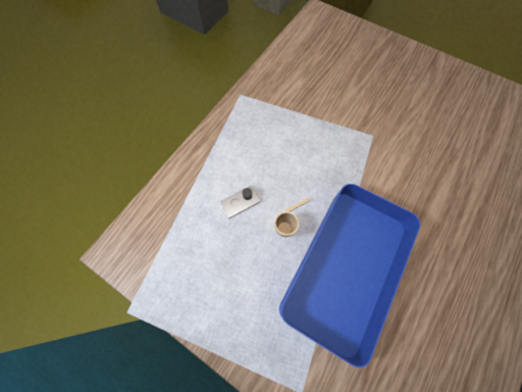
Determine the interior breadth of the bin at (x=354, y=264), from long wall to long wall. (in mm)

160

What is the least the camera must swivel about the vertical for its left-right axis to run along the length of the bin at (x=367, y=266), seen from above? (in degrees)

60

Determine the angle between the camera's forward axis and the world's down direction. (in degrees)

20

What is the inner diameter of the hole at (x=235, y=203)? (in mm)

22

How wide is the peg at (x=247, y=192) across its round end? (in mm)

22

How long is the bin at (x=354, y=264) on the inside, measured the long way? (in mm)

296

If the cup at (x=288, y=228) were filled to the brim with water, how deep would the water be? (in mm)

48

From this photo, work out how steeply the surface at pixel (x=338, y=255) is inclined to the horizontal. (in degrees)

0

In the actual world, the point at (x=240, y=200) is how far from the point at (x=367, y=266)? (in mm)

301

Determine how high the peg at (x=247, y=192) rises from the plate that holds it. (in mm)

22

